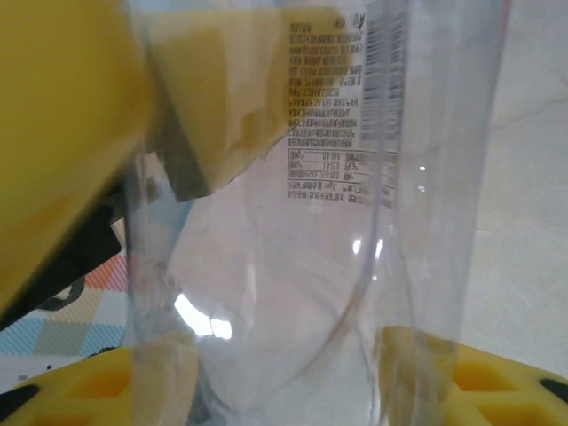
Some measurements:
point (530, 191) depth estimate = 23.5cm
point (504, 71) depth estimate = 27.2cm
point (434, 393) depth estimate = 6.1cm
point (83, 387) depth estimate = 6.5cm
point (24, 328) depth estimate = 66.9cm
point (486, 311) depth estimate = 23.4cm
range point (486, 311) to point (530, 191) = 8.7cm
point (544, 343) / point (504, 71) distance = 20.1cm
